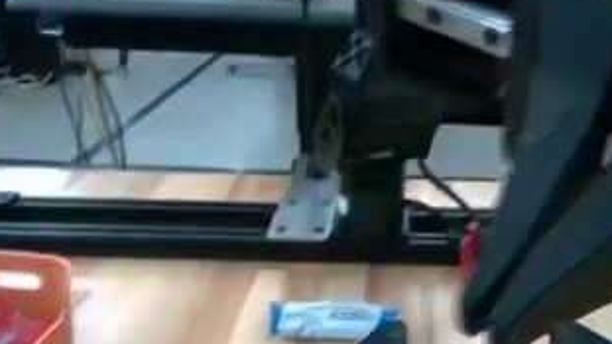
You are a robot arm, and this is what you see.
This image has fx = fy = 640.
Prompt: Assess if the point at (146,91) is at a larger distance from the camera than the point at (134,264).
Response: yep

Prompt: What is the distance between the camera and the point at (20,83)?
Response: 4.41 m

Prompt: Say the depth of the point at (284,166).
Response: 3.05 m

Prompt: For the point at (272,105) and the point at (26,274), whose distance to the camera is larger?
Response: the point at (272,105)

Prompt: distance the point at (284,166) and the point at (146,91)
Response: 1.44 m

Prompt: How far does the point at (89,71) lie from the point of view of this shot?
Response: 1.03 m

